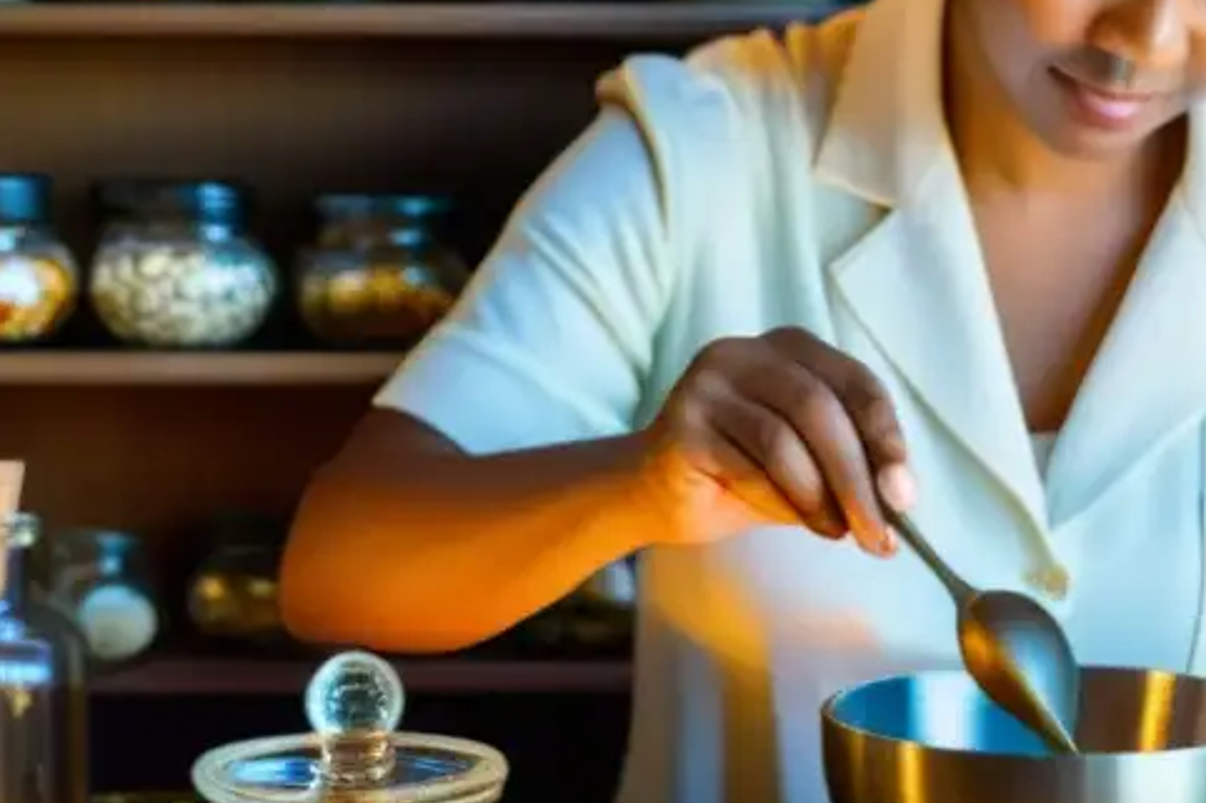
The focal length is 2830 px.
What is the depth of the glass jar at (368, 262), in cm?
263.5
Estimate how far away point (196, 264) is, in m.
2.623
